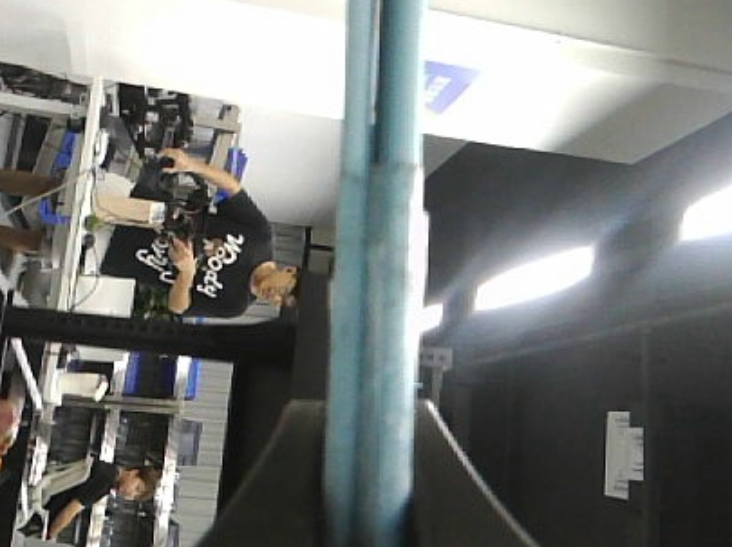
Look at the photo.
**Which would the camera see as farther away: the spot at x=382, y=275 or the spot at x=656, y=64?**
The spot at x=656, y=64 lies farther out.

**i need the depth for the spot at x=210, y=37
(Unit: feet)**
Around 10.8 feet.

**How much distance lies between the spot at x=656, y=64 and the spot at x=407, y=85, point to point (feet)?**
11.7 feet

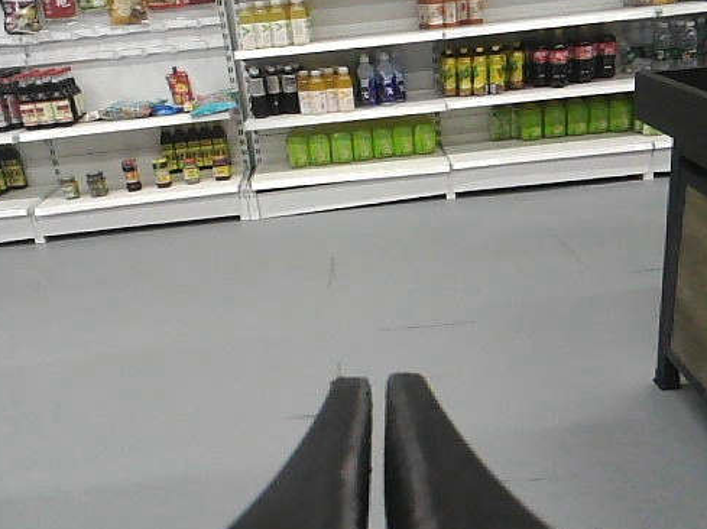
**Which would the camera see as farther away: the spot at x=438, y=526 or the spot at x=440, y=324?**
The spot at x=440, y=324 lies farther out.

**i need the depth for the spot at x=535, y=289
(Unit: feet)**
Around 7.6 feet.

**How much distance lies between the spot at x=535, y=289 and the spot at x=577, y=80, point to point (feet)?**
4.5 feet

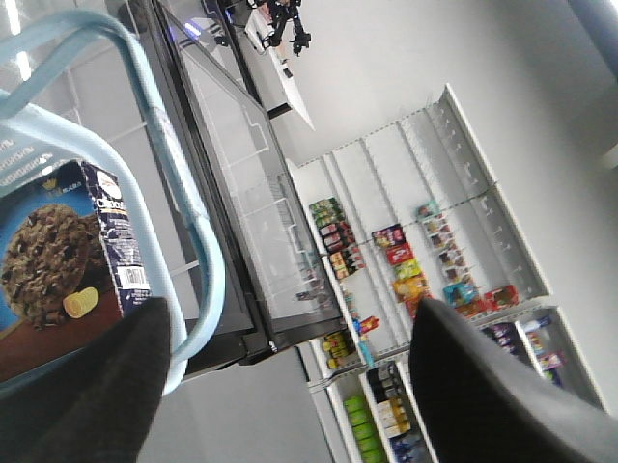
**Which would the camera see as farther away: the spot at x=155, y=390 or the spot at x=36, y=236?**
The spot at x=36, y=236 lies farther out.

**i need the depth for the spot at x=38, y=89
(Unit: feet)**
Around 0.9 feet.

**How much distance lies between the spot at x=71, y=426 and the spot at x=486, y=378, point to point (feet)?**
0.2 feet

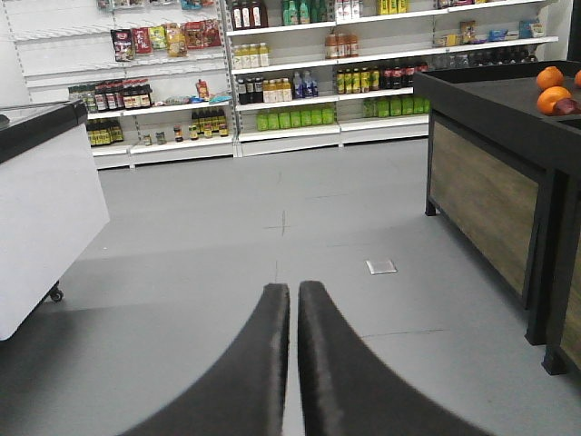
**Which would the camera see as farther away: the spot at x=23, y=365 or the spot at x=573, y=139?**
The spot at x=23, y=365 lies farther out.

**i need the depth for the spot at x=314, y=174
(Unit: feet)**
Around 11.0 feet.

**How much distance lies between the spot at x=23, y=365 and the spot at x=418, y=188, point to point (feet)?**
7.5 feet

